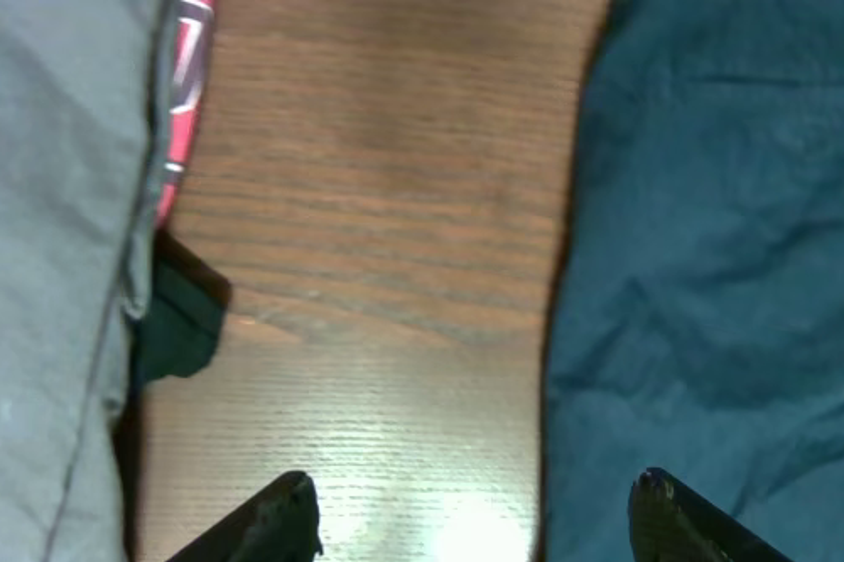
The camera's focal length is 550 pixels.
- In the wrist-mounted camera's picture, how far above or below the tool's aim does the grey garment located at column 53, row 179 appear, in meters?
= up 0.02
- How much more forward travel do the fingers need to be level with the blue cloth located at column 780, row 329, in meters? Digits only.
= 0.19
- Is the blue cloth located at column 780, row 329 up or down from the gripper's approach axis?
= down
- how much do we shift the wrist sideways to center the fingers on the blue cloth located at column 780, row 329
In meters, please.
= right 0.17
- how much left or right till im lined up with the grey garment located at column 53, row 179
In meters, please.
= left 0.16
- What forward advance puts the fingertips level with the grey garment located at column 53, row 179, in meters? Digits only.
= 0.14
